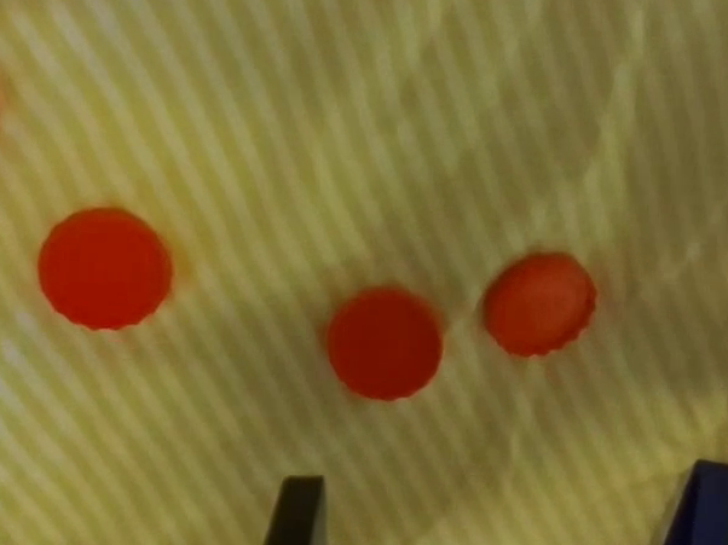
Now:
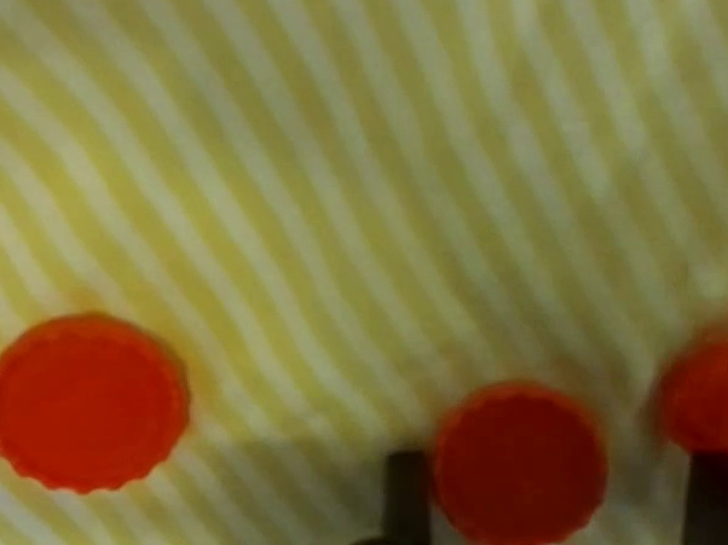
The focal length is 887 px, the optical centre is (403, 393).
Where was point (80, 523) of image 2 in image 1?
[85, 354]
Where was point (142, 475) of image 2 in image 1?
[135, 322]
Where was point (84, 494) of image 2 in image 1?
[93, 331]
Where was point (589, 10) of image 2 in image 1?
[450, 58]
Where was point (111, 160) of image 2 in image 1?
[145, 110]
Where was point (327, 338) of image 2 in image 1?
[269, 243]
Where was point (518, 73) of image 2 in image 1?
[405, 89]
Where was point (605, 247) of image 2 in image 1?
[450, 204]
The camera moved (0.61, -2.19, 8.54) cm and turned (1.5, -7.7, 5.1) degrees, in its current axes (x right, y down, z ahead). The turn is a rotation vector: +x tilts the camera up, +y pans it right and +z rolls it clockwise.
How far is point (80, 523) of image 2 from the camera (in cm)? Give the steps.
In image 1: (85, 354)
Lens distortion: small
Without the rotation = (85, 354) rotated by (-1.5, 7.7, -5.1) degrees = (213, 400)
Disparity in x = 213 - 80 = 133 px
Pixels from centre = 213 - 403 = -190 px
Depth = (focal length * move right - pixels from centre * move ahead) / disparity = (887 * 0.61 - (-190) * 8.54) / 133 = (541.07 - (-1622.6)) / 133 = 2163.67 / 133 = 16.3 cm
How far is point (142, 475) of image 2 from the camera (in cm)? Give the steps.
In image 1: (135, 322)
Lens distortion: small
Without the rotation = (135, 322) rotated by (-1.5, 7.7, -5.1) degrees = (257, 365)
Disparity in x = 257 - 142 = 115 px
Pixels from centre = 257 - 403 = -146 px
Depth = (focal length * move right - pixels from centre * move ahead) / disparity = (887 * 0.61 - (-146) * 8.54) / 115 = (541.07 - (-1246.84)) / 115 = 1787.91 / 115 = 15.5 cm
